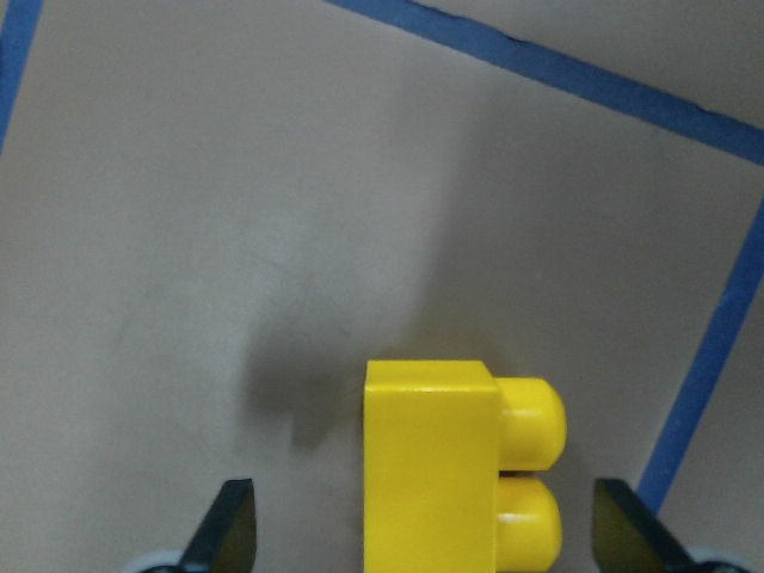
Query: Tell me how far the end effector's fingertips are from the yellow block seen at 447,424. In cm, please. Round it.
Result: roughly 2 centimeters
